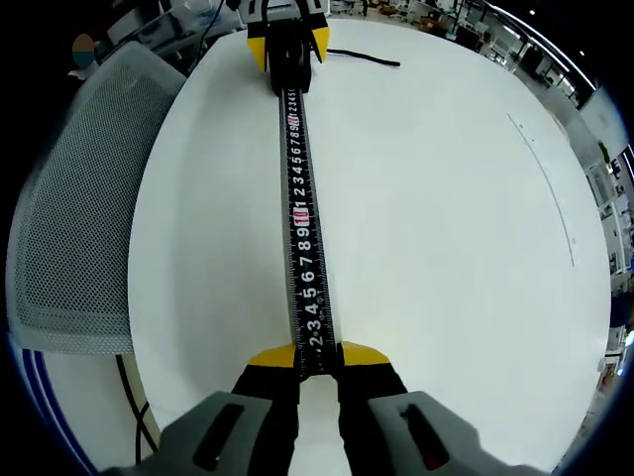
**Which is more close to camera, the surface at 380,273 or the surface at 330,155? Reply in plain English.**
Between the surface at 380,273 and the surface at 330,155, the one closer to the camera is the surface at 380,273.

**Check if the surface at 262,222 is closer to camera than the surface at 309,91. (Y/N)**
Y

**what is distance of the surface at 350,150 to the camera
Reply in plain English.**
The camera is separated from the surface at 350,150 by 16.8 cm.

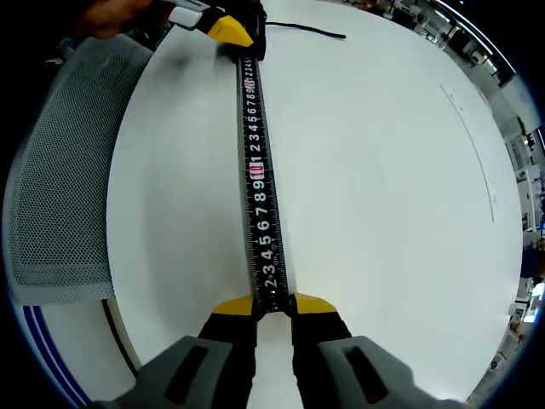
**Check if the surface at 288,329 is closer to camera than the surface at 393,174. (Y/N)**
Y

**what is distance of the surface at 194,315 to the camera
Reply in plain English.**
The camera is separated from the surface at 194,315 by 12.2 cm.

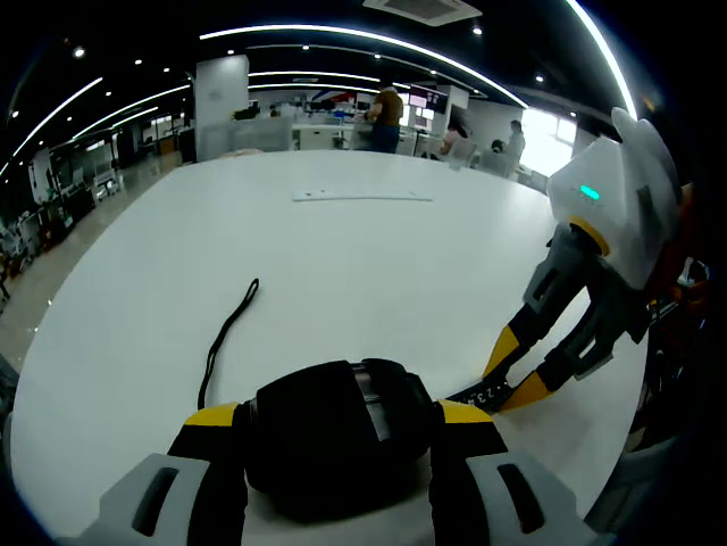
**Check if the surface at 342,121 is closer to camera than the surface at 283,317. (Y/N)**
N

**what is distance of the surface at 351,151 to the camera
Reply in plain English.**
The camera is separated from the surface at 351,151 by 91.5 cm.

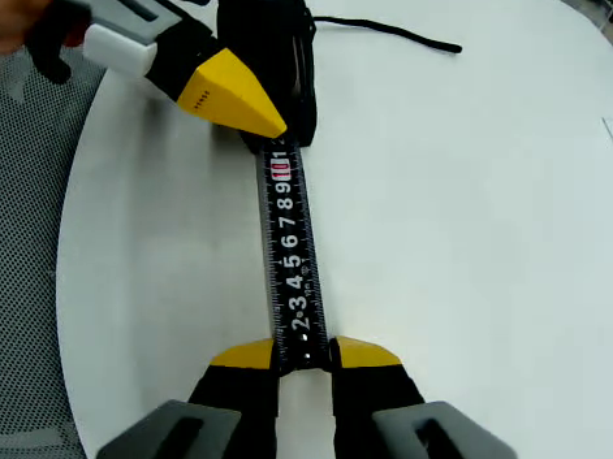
**Check if the surface at 361,356 is closer to camera than the surface at 337,312. (Y/N)**
Y

**what is distance of the surface at 383,87 to the camera
Reply in plain English.**
The camera is separated from the surface at 383,87 by 17.0 cm.

